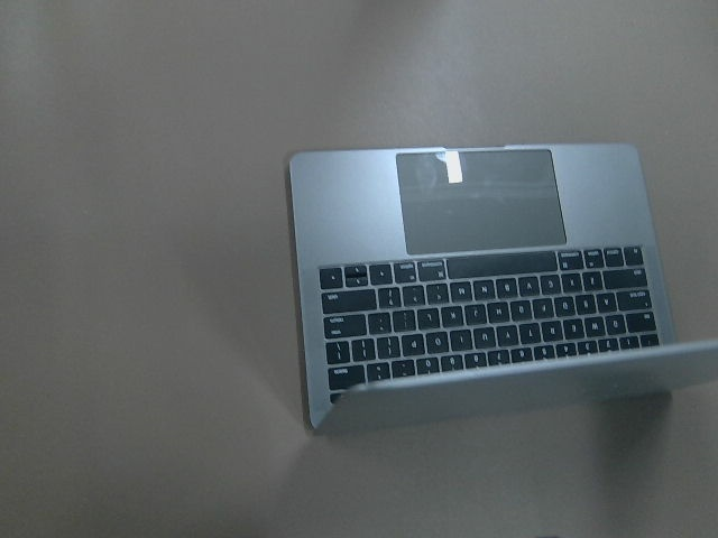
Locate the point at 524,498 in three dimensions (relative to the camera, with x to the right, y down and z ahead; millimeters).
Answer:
(125, 171, 394)

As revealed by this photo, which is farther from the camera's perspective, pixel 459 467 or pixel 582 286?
pixel 582 286

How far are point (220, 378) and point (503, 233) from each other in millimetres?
244

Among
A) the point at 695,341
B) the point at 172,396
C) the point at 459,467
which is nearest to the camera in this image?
the point at 172,396

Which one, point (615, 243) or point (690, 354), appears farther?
point (615, 243)

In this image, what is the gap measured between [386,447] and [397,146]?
0.237 metres

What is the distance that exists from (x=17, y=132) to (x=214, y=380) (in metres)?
0.232

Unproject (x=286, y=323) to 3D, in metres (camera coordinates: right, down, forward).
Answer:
(-0.054, 0.038, 0.387)

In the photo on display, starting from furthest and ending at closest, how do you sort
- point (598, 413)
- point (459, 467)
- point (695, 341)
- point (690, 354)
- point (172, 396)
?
point (695, 341)
point (598, 413)
point (459, 467)
point (172, 396)
point (690, 354)

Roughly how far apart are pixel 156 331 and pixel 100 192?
4.37 inches

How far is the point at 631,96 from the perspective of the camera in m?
0.478

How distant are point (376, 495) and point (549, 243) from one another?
23.8 centimetres

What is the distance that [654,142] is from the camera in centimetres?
47.3

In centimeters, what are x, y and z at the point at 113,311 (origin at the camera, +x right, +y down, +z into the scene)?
(-17.4, 2.8, 36.9)

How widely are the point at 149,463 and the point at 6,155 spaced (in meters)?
0.244

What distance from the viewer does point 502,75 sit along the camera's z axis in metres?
0.458

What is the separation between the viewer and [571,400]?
1.249 feet

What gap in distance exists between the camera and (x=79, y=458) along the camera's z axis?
1.143 feet

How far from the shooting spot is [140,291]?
1.228 ft

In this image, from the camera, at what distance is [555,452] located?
405 mm

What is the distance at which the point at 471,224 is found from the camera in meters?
0.416

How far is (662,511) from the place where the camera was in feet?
1.347
